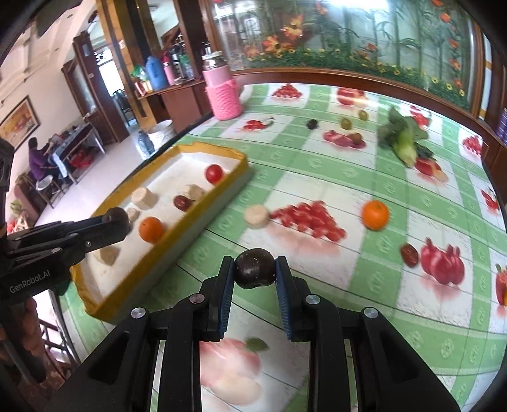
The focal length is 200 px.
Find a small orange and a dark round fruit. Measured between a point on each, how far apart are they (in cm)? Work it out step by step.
Small orange: at (375, 212), depth ≈ 18.4 cm
Dark round fruit: at (254, 268), depth ≈ 11.0 cm
Gap in the image plane ≈ 13.9 cm
Depth gap = 18.4 - 11.0 = 7.4 cm
Total distance = √(gap in the image plane² + depth gap²) = √(13.9² + 7.4²) = 15.7 cm
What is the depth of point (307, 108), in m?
0.44
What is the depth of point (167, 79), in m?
1.31
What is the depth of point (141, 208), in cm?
29.0
